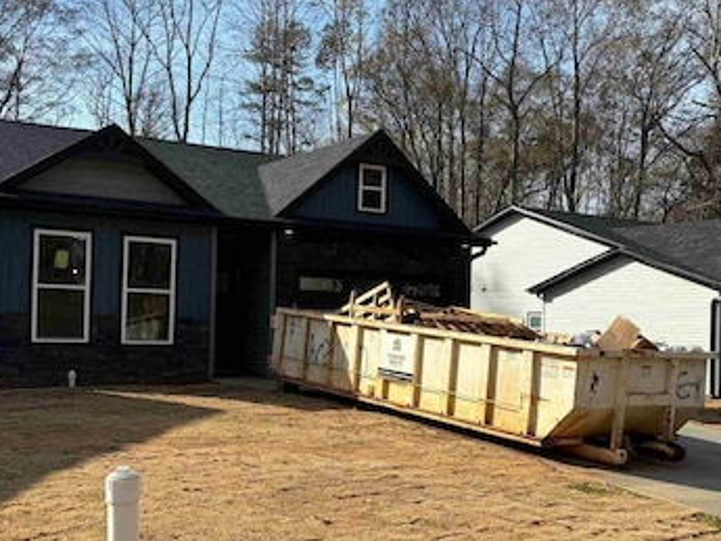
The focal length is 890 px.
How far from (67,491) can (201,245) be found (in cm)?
997

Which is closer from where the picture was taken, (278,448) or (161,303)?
(278,448)

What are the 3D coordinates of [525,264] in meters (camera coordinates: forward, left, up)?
(28.96, -5.35, 0.19)

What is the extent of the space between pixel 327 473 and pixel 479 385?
373cm

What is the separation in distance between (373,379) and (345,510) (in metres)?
6.83

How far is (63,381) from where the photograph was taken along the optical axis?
15.3 metres

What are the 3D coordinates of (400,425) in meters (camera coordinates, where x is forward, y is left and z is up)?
(12.65, -0.57, -2.22)

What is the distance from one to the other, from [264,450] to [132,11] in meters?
34.1

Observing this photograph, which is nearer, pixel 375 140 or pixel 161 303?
pixel 161 303

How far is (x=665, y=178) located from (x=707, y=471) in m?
32.3

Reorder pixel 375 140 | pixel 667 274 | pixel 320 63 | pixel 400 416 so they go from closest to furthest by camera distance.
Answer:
pixel 400 416, pixel 375 140, pixel 667 274, pixel 320 63

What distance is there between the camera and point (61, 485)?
733 cm

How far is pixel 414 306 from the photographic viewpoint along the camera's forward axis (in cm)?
1381

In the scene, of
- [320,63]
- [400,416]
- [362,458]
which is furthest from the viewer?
[320,63]

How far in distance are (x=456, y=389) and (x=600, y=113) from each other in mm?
31231

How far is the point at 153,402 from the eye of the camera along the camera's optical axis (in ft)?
44.8

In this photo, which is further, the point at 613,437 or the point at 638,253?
the point at 638,253

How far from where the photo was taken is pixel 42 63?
1602 inches

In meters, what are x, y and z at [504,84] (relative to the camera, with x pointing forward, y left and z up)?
(39.68, -6.34, 8.15)

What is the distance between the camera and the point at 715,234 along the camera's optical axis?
82.1 ft

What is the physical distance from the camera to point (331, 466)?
880 cm

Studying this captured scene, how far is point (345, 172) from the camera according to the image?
19.8m

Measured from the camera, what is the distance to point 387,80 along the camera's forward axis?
39.2 metres
